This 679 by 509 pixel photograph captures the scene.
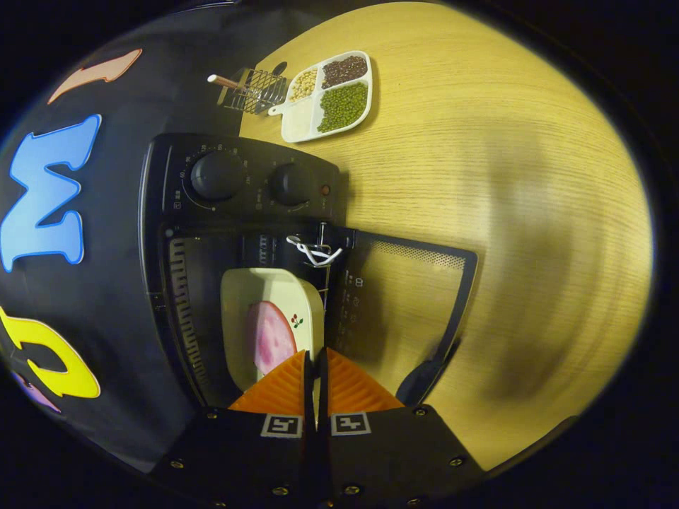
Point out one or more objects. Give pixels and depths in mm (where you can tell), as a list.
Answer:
- open oven (189,233): 125 mm
- plate (253,297)

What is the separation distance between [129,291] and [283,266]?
37.0 centimetres

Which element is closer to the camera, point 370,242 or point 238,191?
point 238,191

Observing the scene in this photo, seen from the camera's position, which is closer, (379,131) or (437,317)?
(437,317)

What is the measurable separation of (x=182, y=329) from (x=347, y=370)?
0.123m

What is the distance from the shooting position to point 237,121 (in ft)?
1.256

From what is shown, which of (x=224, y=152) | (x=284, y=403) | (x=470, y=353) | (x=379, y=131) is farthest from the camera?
(x=379, y=131)

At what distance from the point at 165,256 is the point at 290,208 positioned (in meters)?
0.105

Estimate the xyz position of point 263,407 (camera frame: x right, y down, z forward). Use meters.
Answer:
(-0.030, 0.074, 0.071)

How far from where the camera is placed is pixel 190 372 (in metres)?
0.134

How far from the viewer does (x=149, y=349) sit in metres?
0.317

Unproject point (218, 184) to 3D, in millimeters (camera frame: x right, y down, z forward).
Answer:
(-75, -51, 122)

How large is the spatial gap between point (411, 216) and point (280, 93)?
296mm

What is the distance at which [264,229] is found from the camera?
0.170 meters

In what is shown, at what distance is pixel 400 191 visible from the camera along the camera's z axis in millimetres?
195

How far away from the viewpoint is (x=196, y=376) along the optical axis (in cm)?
14.0

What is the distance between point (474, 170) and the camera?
5.74 inches

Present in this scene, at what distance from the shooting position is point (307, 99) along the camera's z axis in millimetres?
232
